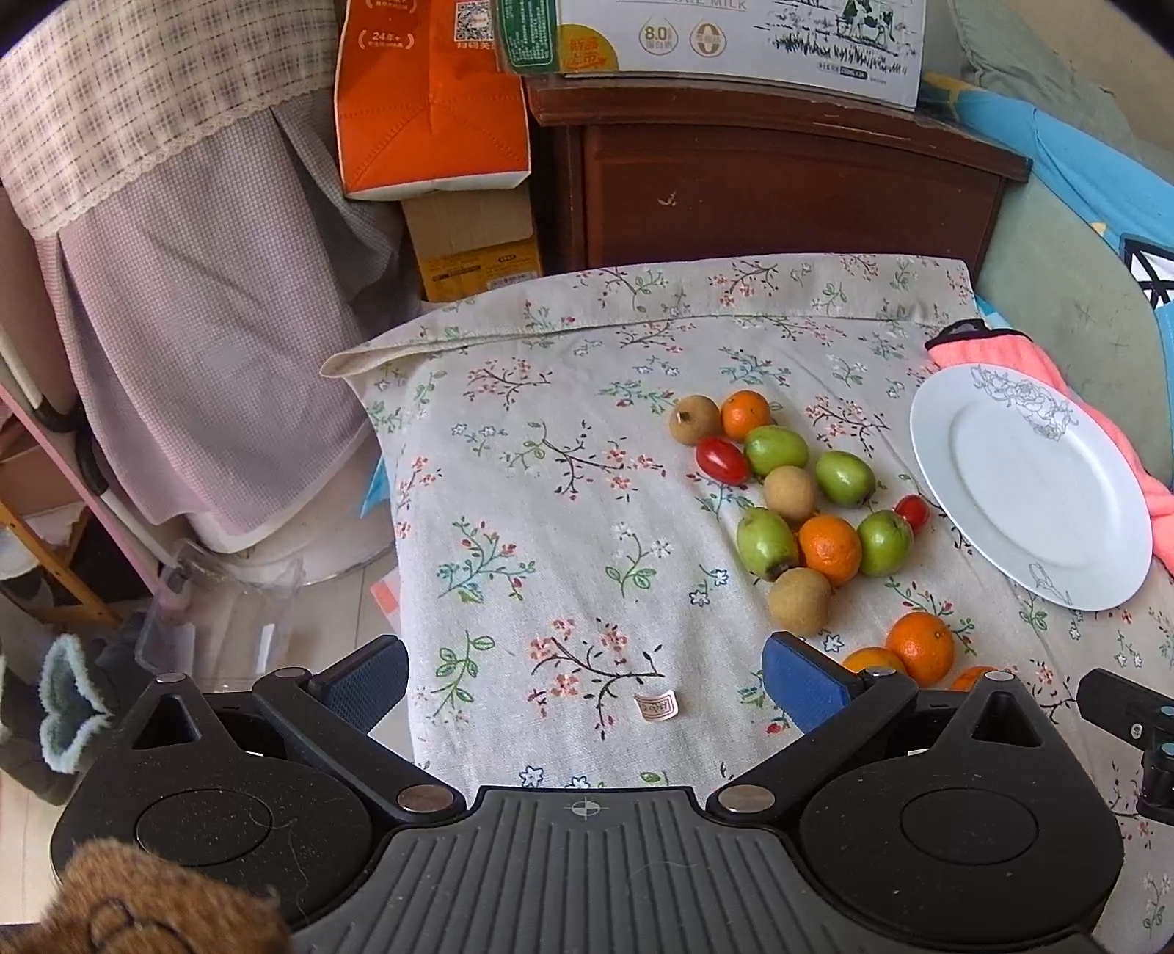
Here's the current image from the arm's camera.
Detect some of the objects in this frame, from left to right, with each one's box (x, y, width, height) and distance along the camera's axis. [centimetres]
clear plastic container: [136, 540, 167, 152], 57.9 cm
orange paper bag: [335, 0, 195, 200], 36.5 cm
brown cardboard box: [402, 183, 140, 119], 49.8 cm
small paper label: [635, 691, 44, 30], 20.9 cm
brown round fruit: [668, 395, 55, 51], 29.3 cm
red cherry tomato: [696, 437, 54, 48], 28.1 cm
orange fruit: [721, 390, 52, 52], 29.2 cm
brown round fruit: [763, 466, 53, 59], 25.6 cm
brown round fruit: [768, 567, 64, 70], 21.5 cm
orange fruit: [798, 514, 64, 73], 22.6 cm
orange fruit: [842, 647, 64, 27], 19.4 cm
orange fruit: [886, 611, 69, 77], 19.6 cm
red cherry tomato: [894, 495, 36, 39], 25.3 cm
pink cloth: [927, 332, 247, 242], 33.4 cm

